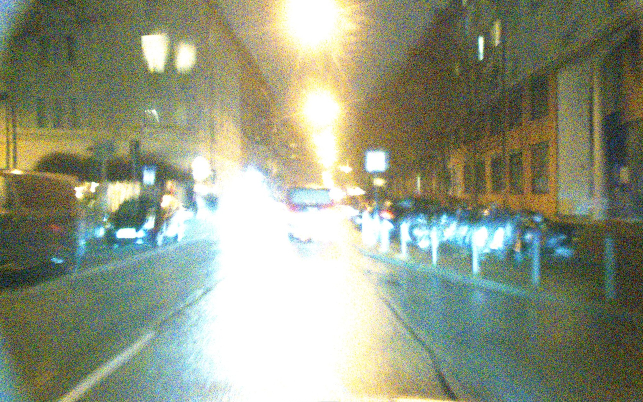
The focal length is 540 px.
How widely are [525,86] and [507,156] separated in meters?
4.86

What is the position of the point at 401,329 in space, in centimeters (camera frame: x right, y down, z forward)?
(91, 152, 653)

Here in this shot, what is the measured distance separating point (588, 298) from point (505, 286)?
156 centimetres

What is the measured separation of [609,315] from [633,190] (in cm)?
1559

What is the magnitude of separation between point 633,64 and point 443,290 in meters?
16.1

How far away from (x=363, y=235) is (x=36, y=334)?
13.3 m

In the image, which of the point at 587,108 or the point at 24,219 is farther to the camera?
the point at 587,108

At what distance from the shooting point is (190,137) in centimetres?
3354

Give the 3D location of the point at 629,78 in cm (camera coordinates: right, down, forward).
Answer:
(1148, -430, 2053)

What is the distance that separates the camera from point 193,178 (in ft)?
112

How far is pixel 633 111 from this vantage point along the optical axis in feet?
67.3

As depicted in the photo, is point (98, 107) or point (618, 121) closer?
point (618, 121)

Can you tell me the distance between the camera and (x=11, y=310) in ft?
24.1

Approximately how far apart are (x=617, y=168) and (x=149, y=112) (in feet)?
83.0

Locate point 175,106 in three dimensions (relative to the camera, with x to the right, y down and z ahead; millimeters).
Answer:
(-9279, -5346, 33159)

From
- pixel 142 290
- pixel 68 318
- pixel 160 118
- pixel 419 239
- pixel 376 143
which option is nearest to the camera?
pixel 68 318

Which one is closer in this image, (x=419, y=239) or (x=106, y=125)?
(x=419, y=239)

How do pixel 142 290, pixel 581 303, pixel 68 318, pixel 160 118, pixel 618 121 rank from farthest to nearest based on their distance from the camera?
pixel 160 118, pixel 618 121, pixel 142 290, pixel 581 303, pixel 68 318

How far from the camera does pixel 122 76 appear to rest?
33.2 m

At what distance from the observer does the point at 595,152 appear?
22.7 meters

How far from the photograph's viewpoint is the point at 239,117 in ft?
182

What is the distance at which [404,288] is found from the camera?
9.45 m

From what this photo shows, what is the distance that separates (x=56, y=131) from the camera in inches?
1309
